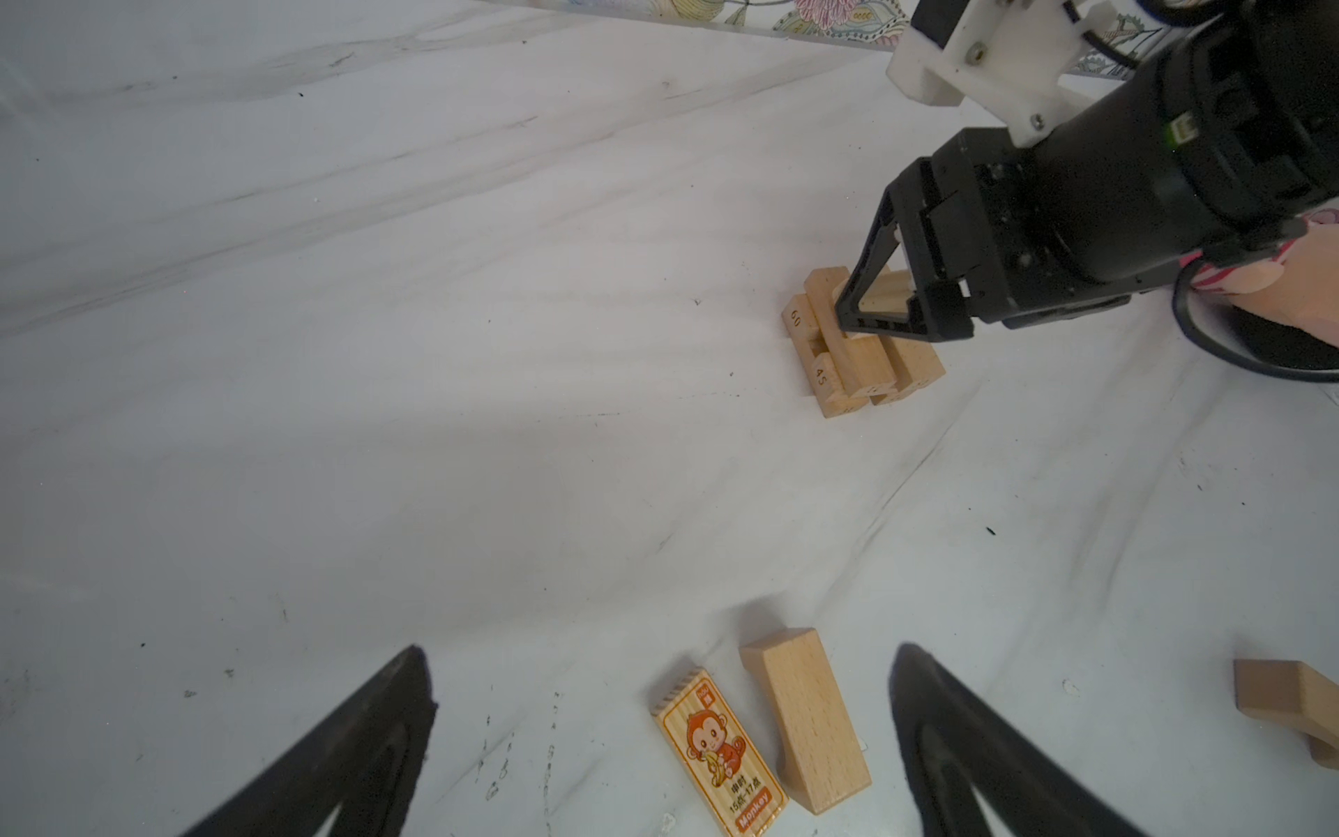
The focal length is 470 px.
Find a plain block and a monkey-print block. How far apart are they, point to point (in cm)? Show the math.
Plain block: pixel (804, 717), depth ≈ 20.1 cm
Monkey-print block: pixel (720, 754), depth ≈ 20.1 cm
Gap in the image plane ≈ 3.9 cm
Depth gap = 20.1 - 20.1 = 0.0 cm
Total distance = sqrt(gap in the image plane^2 + depth gap^2) = sqrt(3.9^2 + 0.0^2) = 3.9 cm
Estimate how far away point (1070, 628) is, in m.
0.274
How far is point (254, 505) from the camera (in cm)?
21.5
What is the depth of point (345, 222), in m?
0.281
